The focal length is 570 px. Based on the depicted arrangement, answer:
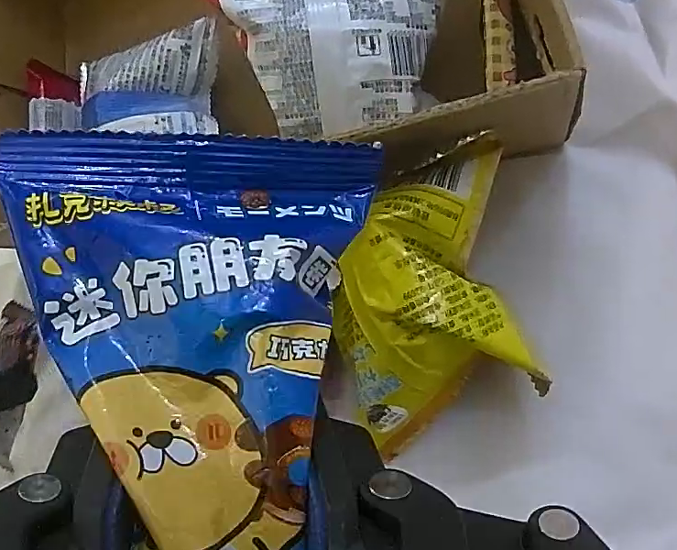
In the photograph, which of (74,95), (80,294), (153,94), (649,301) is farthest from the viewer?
(74,95)

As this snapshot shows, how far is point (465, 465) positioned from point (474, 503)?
1.5 centimetres

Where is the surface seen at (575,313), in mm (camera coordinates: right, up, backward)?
(87, -15, -192)

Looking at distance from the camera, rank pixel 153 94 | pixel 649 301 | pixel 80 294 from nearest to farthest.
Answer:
pixel 80 294 → pixel 649 301 → pixel 153 94

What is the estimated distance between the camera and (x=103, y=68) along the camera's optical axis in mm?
253

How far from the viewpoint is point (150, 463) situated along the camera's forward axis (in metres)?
0.080

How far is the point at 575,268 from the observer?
196mm

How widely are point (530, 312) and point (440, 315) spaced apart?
0.057 meters

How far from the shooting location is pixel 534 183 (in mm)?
211

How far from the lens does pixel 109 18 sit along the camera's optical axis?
0.304 m

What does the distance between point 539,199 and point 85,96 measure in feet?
0.727

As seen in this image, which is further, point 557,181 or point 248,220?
point 557,181

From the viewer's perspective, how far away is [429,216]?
168 mm

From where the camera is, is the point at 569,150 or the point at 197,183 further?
the point at 569,150

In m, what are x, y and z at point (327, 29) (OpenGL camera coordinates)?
(-0.001, 0.088, -0.192)

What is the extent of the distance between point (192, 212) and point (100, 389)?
0.104 feet

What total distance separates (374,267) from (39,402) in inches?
8.67

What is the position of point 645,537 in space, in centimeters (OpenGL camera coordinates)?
(11.0, -8.9, -15.9)

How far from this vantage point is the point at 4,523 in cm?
6.2

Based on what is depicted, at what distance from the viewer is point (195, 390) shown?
8.3 cm

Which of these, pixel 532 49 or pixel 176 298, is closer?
pixel 176 298

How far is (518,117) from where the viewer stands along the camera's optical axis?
16.1cm

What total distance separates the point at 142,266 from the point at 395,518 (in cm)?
5.4
